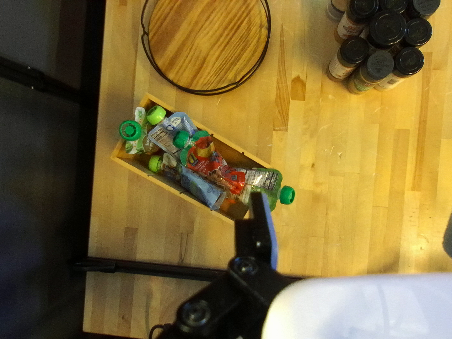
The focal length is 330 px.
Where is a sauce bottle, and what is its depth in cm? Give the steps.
Location: (353, 50)
Edges: (338, 50), (356, 67)
Span in pixels = √((356 − 338)² + (67 − 50)²) = 25 px
Actual span ≈ 3.9 cm
Depth = focal length × actual span ÷ span in pixels = 330 × 3.9 ÷ 25 = 51.5 cm
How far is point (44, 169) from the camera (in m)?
0.753
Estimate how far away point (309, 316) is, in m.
0.071
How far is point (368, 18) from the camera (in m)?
0.528
